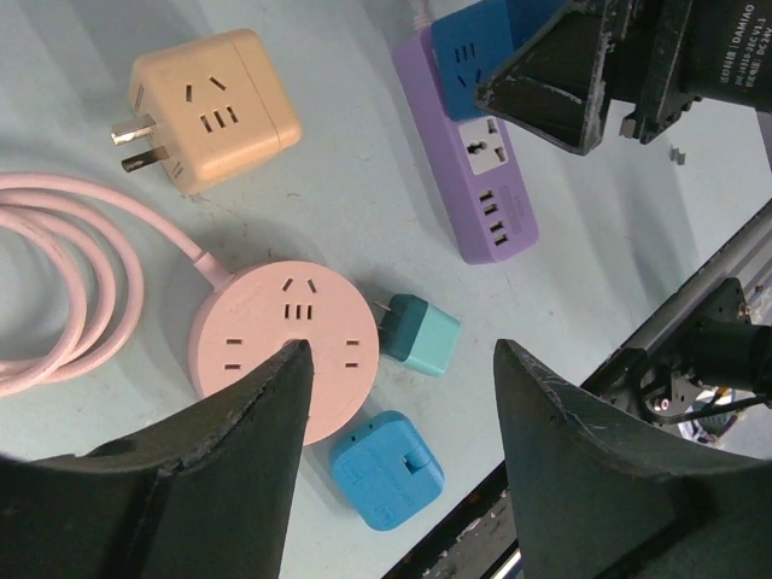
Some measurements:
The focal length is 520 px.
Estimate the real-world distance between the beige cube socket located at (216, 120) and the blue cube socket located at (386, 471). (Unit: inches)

That's roughly 8.5 in.

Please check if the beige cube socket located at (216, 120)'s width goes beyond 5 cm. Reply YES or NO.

YES.

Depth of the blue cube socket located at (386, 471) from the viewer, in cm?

Its depth is about 31.3 cm.

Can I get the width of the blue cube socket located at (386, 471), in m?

Looks like 0.055 m.

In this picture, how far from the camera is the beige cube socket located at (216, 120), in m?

It's roughly 0.229 m from the lens.

